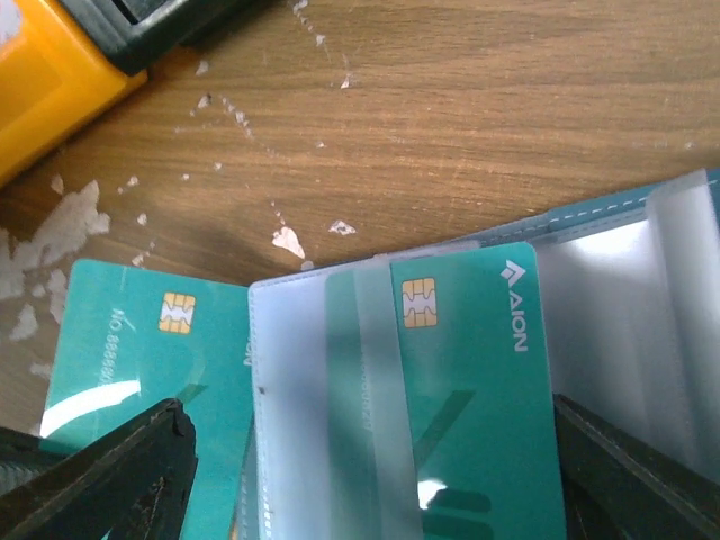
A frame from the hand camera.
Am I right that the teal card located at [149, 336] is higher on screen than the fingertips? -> yes
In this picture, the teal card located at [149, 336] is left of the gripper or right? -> left
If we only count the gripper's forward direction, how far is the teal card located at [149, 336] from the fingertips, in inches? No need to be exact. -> 1 in
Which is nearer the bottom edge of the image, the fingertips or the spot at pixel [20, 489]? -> the spot at pixel [20, 489]
